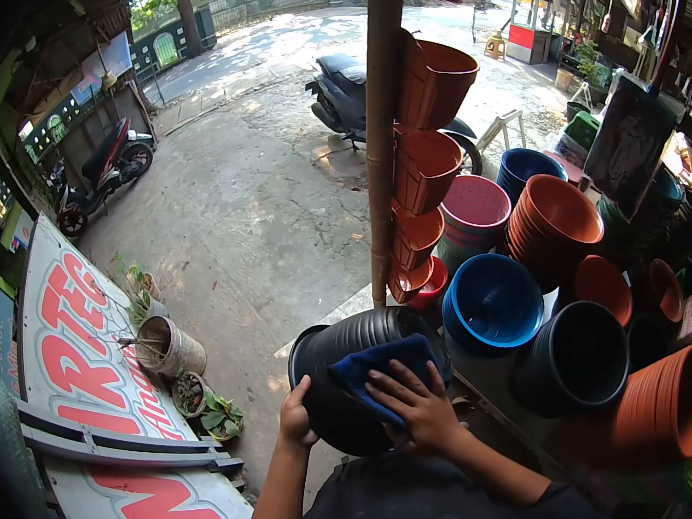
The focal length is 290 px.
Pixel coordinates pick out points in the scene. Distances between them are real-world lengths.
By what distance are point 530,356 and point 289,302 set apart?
4.504ft

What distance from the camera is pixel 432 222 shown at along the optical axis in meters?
0.644

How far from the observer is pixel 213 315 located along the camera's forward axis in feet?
5.419

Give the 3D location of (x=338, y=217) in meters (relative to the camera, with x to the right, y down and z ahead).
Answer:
(-0.059, -0.306, 2.050)

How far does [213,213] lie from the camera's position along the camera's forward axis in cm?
222.2

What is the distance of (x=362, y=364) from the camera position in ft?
1.275

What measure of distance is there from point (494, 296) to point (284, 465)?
780 millimetres

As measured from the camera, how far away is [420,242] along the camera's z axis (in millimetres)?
694

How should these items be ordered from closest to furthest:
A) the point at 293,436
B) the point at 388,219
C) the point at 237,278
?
the point at 293,436, the point at 388,219, the point at 237,278

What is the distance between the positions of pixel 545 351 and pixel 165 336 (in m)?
1.794

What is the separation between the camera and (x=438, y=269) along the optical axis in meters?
0.987

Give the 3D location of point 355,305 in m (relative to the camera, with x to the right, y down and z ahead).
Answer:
(0.054, 0.267, 1.651)

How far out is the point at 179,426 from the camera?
3.512 feet

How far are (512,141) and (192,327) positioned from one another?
10.766 feet

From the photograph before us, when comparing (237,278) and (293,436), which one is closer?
(293,436)

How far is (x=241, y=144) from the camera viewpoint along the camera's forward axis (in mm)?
2760

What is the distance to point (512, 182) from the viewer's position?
93.6 centimetres

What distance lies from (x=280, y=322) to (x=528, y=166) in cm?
152.8

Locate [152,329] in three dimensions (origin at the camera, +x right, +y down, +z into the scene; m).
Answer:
(-1.160, 0.405, 1.355)

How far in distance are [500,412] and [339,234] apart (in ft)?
4.905

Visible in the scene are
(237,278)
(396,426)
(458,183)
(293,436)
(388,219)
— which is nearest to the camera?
(396,426)

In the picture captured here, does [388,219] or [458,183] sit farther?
[458,183]

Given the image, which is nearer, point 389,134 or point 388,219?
point 389,134
